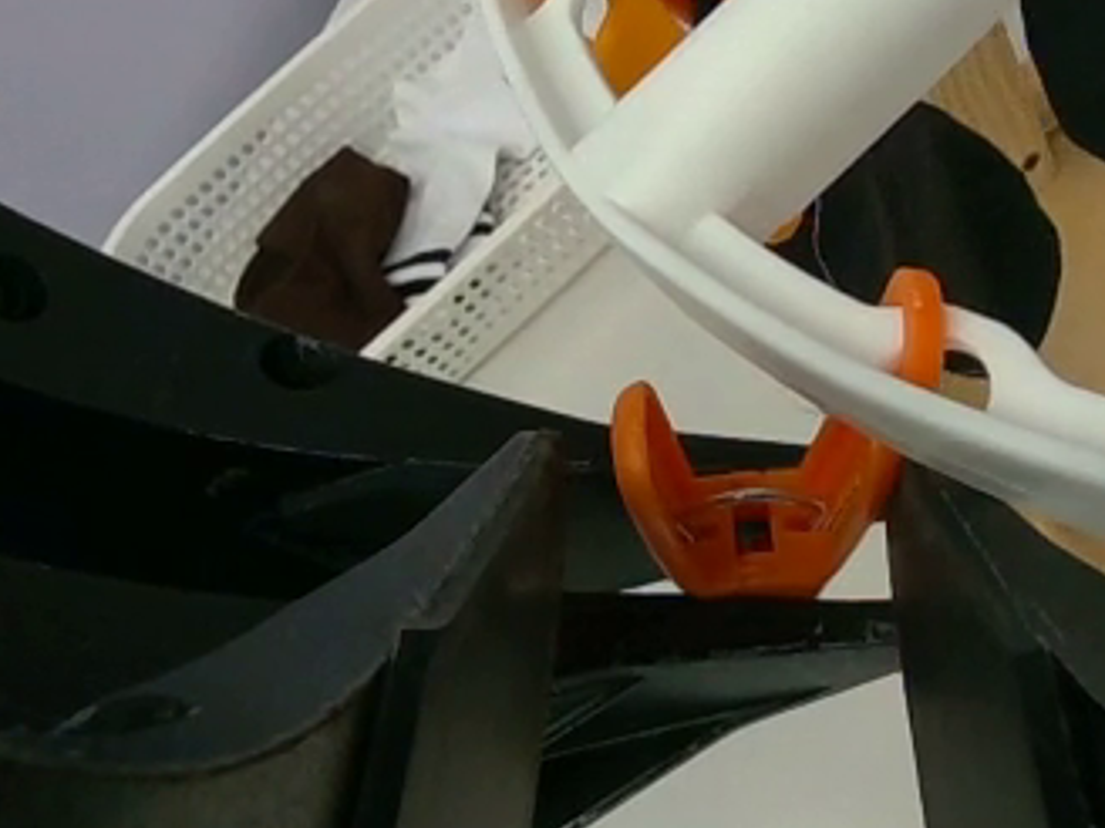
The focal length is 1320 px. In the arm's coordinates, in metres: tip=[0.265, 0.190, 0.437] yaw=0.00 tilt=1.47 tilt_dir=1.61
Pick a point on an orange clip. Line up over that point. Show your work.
Orange clip: pixel (773, 533)
Where the gripper would land: (774, 518)
Error right in the image ≈ -0.001 m
Error up in the image ≈ -0.001 m
Image right, in the arm's axes = (cos(yaw), sin(yaw)) = (cos(0.00), sin(0.00)) = (1.000, 0.000)
Image up, in the arm's axes = (-sin(yaw), cos(yaw)) = (0.000, 1.000)
Move = error right × image right + error up × image up = -0.001 × (1.000, 0.000) + (-0.001) × (0.000, 1.000) = (-0.001, -0.001) m
Goal = tip + move = (0.265, 0.190) + (-0.001, -0.001) = (0.264, 0.189) m
Length of the move = √((-0.001)² + (-0.001)²) = 0.001 m
Already lined up (within 0.02 m)? 0.001 < 0.02, so yes
